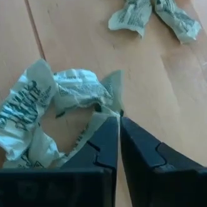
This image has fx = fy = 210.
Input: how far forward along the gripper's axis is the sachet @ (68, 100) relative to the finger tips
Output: 1.0 cm
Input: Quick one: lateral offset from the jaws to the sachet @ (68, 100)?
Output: 3.0 cm to the left
